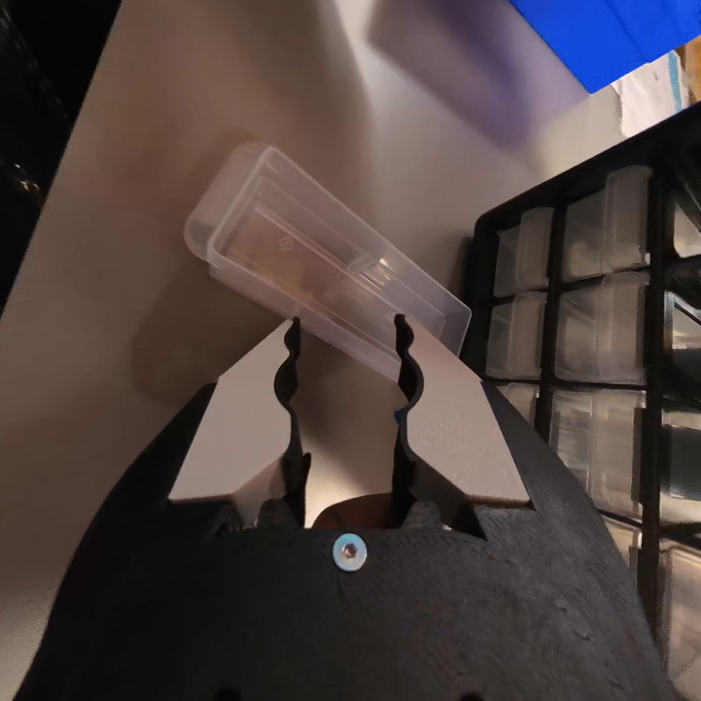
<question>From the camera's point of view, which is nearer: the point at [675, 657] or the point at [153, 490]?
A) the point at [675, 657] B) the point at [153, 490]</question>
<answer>B</answer>
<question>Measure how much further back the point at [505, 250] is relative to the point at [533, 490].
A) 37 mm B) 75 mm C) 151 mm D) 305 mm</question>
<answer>C</answer>
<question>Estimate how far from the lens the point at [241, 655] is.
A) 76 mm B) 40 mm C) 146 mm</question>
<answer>B</answer>
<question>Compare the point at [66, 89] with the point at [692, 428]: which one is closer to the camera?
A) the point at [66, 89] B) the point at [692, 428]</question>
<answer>B</answer>
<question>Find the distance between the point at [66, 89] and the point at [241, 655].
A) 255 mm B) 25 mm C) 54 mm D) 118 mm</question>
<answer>A</answer>
